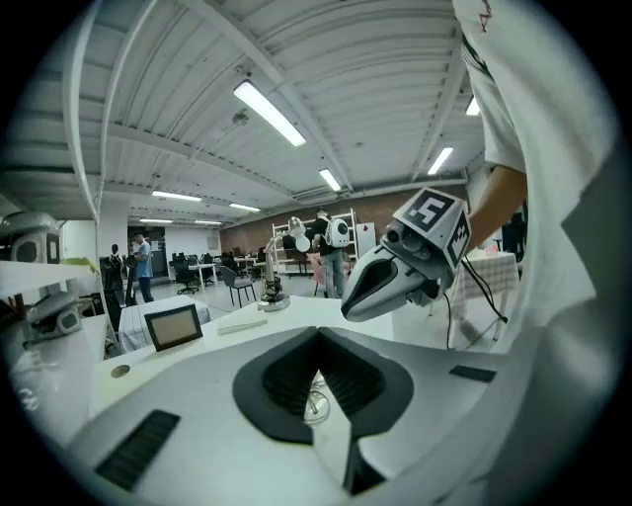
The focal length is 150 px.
ok so the point at (227, 222) and the point at (218, 150), which one is further away from the camera in this shot

point at (227, 222)

Identify whichever of the point at (387, 324) and the point at (369, 164) lies farther from the camera.

point at (369, 164)

Tell me the distance from the viewpoint to the point at (406, 218). Report lengths in mm. Leave out the unit.

170

Need depth of the point at (445, 196) from the camera. Report lengths in mm. Leave out the unit.

134

